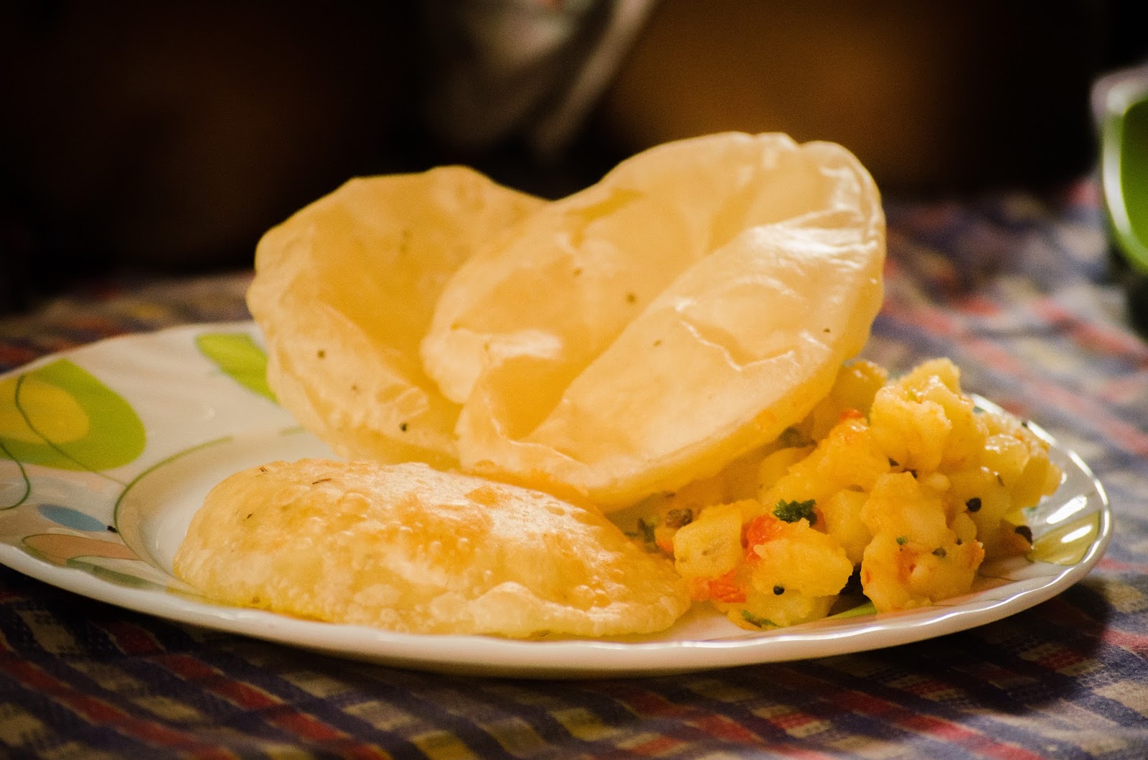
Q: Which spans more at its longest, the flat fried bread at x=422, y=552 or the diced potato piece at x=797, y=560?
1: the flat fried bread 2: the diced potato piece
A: 1
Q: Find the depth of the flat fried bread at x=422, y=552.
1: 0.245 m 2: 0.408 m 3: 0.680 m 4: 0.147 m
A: 2
